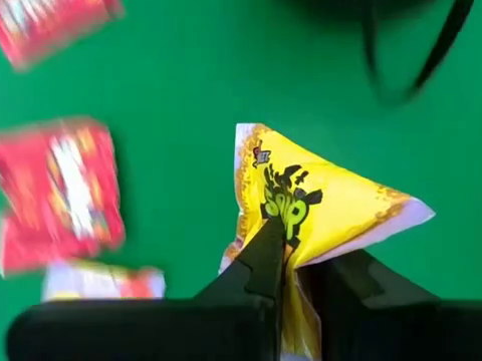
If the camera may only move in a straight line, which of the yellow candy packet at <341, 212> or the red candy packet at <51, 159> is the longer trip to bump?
the red candy packet
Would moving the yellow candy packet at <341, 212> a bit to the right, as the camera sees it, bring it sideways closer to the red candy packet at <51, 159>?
no
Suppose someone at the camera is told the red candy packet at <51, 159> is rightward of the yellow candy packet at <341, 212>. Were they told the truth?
no
